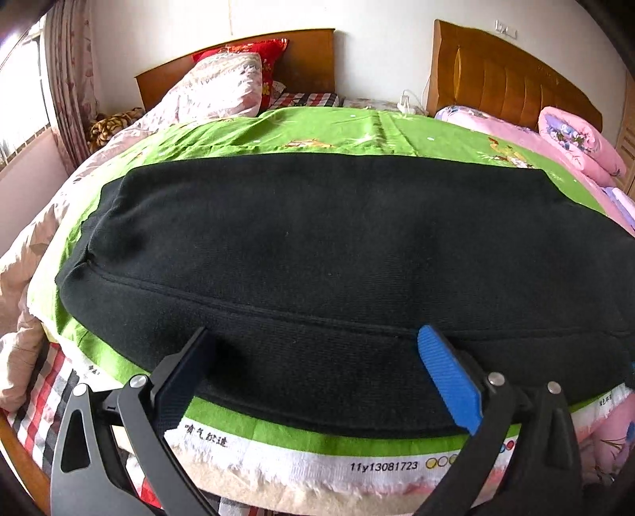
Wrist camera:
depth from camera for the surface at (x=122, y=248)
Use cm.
about 15.6 centimeters
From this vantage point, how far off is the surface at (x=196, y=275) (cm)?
about 14.1 centimeters
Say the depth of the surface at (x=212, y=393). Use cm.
about 9.8 centimeters
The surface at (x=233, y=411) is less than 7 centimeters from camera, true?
nope
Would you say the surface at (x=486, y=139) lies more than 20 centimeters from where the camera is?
yep
